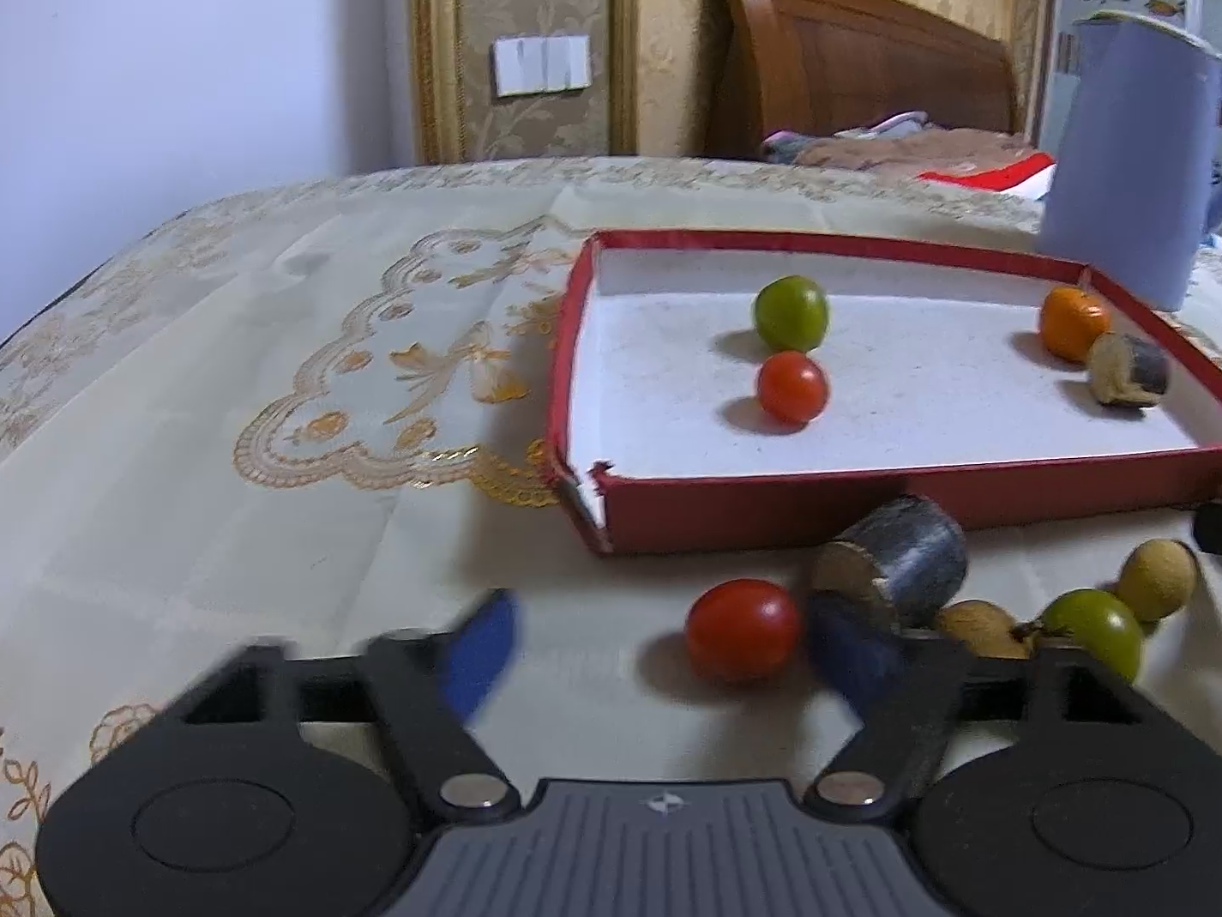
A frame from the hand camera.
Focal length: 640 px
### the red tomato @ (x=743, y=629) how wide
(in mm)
26 millimetres.

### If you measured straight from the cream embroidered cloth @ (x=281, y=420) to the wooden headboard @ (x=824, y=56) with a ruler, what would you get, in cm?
139.8 centimetres.

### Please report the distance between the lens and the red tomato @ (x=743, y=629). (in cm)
13.8 centimetres.

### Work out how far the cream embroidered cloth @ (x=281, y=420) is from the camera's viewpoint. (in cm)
23.3 centimetres.

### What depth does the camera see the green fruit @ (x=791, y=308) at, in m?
0.266 metres.

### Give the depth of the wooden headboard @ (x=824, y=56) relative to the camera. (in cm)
120.8 centimetres.

